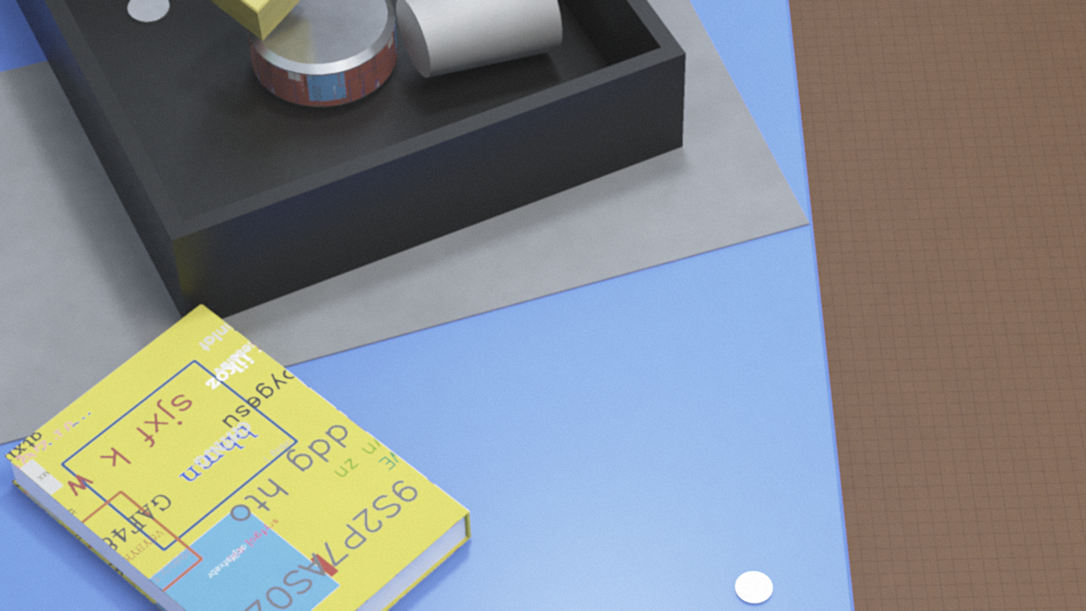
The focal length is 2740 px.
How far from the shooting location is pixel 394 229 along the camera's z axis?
58.61 inches

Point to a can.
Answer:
[327, 52]

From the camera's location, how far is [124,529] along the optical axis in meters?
1.362

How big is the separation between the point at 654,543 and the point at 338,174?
258 millimetres

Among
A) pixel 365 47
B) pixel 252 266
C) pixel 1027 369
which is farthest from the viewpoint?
pixel 1027 369

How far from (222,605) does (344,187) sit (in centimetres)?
24.3

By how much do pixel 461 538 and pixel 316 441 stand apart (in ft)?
0.294

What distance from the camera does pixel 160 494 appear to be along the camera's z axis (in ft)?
4.511

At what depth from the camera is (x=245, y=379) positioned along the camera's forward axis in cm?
142.0

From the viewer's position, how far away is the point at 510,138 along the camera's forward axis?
1478 millimetres

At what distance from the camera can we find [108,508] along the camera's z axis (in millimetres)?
1370

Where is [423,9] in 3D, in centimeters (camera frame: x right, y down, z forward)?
(-6.7, -16.6, 153.8)

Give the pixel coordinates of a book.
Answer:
(235, 484)

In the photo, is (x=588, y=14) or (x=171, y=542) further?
(x=588, y=14)

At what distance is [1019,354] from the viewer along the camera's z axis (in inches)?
93.32

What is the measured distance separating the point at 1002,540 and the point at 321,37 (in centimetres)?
92.0

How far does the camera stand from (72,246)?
1511 millimetres

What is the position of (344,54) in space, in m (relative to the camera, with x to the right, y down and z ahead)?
(-0.112, -0.142, 1.549)

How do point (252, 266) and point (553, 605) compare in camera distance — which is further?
point (252, 266)
